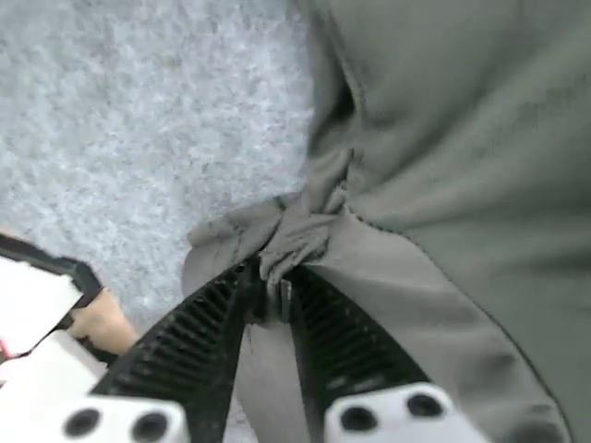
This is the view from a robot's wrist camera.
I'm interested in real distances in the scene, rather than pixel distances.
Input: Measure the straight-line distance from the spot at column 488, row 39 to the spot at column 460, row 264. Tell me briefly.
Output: Around 2.2 inches, point to point.
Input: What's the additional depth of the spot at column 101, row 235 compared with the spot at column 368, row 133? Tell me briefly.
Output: 1.4 inches.
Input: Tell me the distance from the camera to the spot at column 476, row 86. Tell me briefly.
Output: 3.5 inches.
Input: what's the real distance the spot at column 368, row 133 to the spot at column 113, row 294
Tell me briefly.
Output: Roughly 4.2 inches in a straight line.
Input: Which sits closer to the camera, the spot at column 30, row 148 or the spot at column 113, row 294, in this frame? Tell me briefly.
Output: The spot at column 30, row 148 is closer.
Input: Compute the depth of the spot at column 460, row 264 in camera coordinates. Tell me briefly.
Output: The spot at column 460, row 264 sits about 4.3 inches away.
